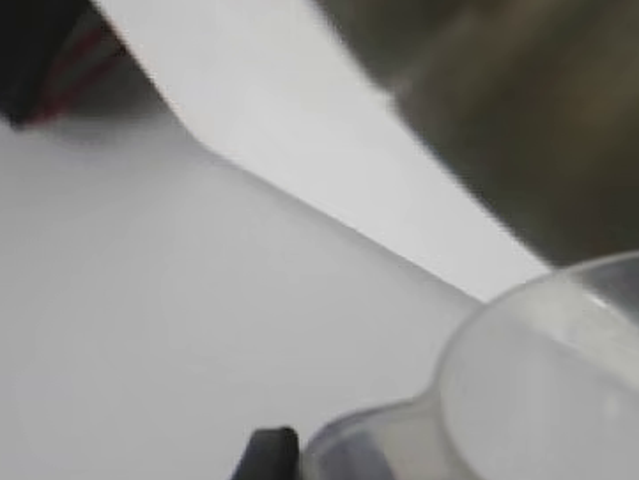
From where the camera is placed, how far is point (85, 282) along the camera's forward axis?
0.559 metres

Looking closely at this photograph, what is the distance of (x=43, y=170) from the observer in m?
0.611

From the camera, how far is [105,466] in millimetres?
498

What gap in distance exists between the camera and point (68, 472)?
1.641 ft

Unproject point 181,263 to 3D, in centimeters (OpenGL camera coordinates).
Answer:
(-8.4, -1.4, -55.5)

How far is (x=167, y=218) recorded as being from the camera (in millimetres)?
572

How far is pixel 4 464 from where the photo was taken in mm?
508

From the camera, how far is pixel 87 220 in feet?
1.912

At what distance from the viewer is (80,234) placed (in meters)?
0.578

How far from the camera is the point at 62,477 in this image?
0.499 m

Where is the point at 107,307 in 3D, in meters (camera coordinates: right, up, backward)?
(-0.128, -0.041, -0.548)
